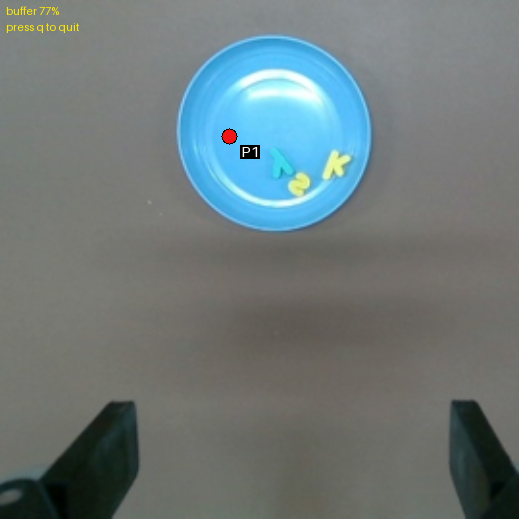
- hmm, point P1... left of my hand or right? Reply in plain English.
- Relative to the gripper, point P1 is on the left.
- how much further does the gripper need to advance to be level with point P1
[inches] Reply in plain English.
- Ignoring sideways offset, point P1 is ahead of the fingertips along the gripper's pointing direction by 16.1 inches.
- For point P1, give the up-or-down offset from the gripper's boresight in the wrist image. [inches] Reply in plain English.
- In the wrist camera image, the vertical offset of point P1 from the gripper's pointing line is 4.2 inches up.
